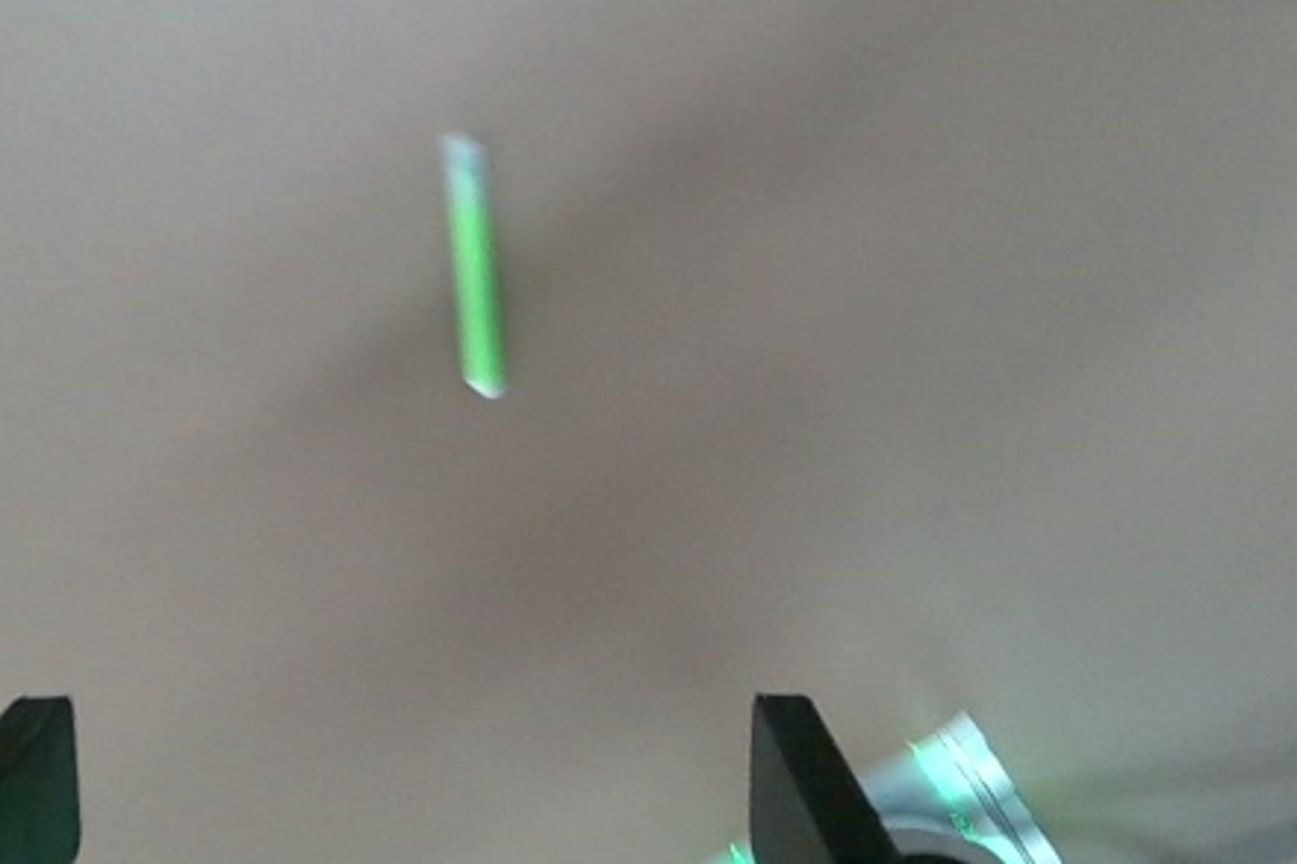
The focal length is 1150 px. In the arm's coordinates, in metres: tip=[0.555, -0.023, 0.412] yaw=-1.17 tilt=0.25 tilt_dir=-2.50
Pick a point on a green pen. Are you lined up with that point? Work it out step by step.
Green pen: pixel (464, 157)
Spot straight below the gripper: (415, 141)
Offset right in the image ≈ 0.024 m
Offset up in the image ≈ -0.008 m
Image right, in the arm's axes = (cos(yaw), sin(yaw)) = (cos(-1.17), sin(-1.17)) = (0.390, -0.921)
Image up, in the arm's axes = (-sin(yaw), cos(yaw)) = (0.921, 0.390)
Move = offset right * image right + offset up * image up = 0.024 * (0.390, -0.921) + (-0.008) * (0.921, 0.390) = (0.002, -0.025) m
Goal = tip + move = (0.555, -0.023) + (0.002, -0.025) = (0.557, -0.048) m
Length of the move = sqrt(0.002^2 + (-0.025)^2) = 0.025 m
Lined up (within 0.02 m)? 0.025 >= 0.02, so no
